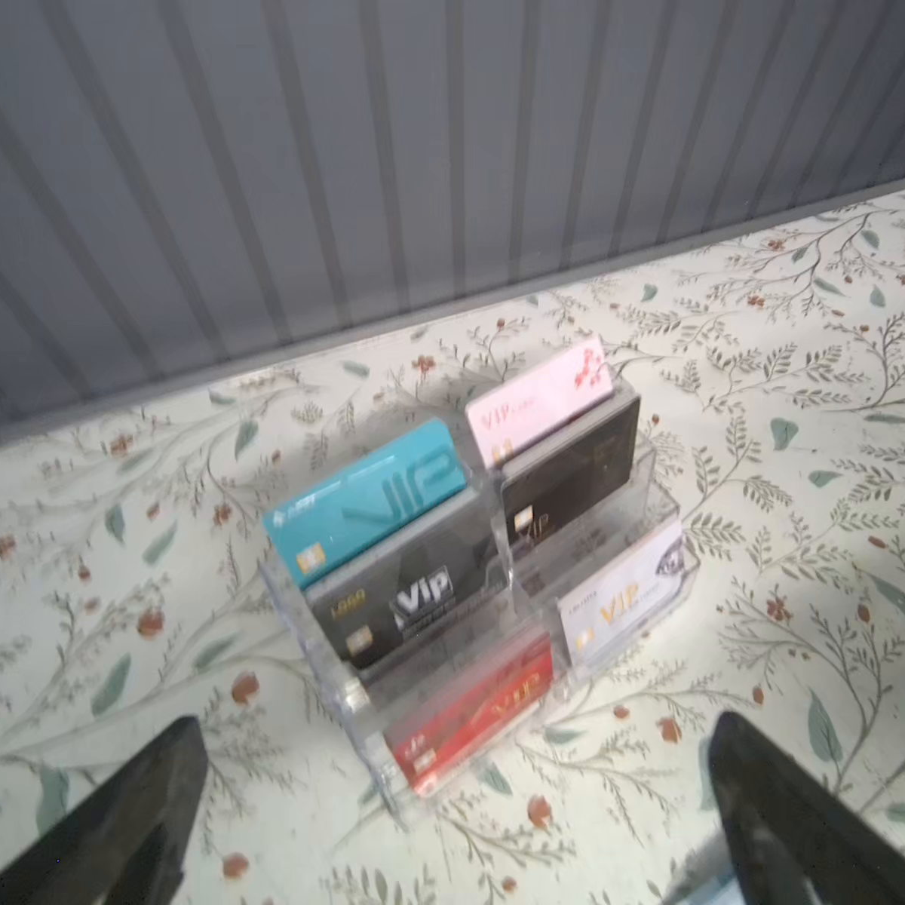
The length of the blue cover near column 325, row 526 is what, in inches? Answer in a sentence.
In real life, the blue cover near column 325, row 526 is about 3.4 in long.
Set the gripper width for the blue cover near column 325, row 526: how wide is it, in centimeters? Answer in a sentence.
The blue cover near column 325, row 526 has a width of 3.4 cm.
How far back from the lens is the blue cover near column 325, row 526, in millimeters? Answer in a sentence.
From the lens, the blue cover near column 325, row 526 is about 217 mm away.
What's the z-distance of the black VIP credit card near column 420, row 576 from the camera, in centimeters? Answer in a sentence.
Measured from the camera, the black VIP credit card near column 420, row 576 is 22.6 cm away.
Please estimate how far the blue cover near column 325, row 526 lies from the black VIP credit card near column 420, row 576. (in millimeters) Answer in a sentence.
The blue cover near column 325, row 526 and the black VIP credit card near column 420, row 576 sit about 47 mm from each other.
